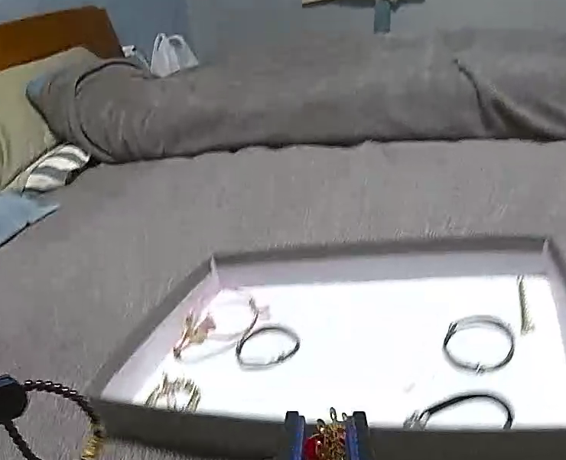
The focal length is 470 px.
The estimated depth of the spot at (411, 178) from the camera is 590 millimeters.
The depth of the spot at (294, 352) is 318 millimeters.
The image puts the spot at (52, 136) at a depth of 1185 millimeters.
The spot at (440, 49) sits 1111 millimeters from the camera.
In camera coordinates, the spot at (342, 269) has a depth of 383 millimeters.
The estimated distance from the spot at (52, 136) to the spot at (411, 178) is 1019 millimeters.
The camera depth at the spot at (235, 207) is 633 millimeters.
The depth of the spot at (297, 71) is 1079 millimeters.
